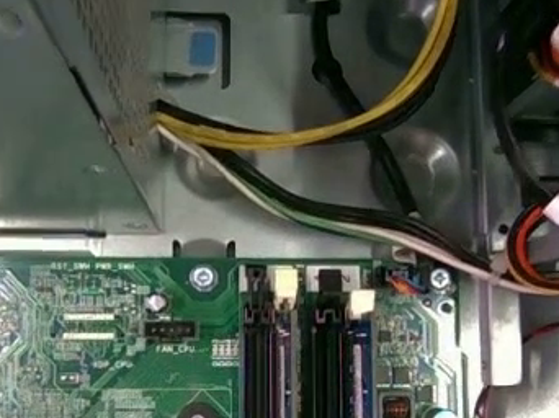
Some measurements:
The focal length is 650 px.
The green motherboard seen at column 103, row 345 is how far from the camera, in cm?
18.8
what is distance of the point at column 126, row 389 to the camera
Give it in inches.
7.3
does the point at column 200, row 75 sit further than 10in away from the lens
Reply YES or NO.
NO
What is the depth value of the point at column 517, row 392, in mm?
211
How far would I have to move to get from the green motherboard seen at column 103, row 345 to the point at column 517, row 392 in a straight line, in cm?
13.4
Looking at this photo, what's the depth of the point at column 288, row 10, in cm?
22.8
